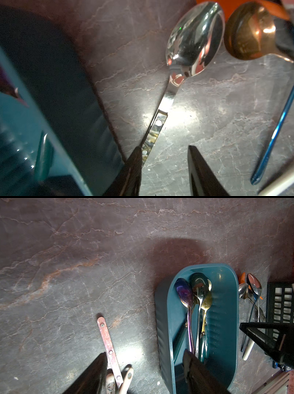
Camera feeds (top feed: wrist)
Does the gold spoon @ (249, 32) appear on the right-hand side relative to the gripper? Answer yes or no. Yes.
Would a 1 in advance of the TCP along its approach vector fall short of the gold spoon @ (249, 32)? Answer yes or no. Yes.
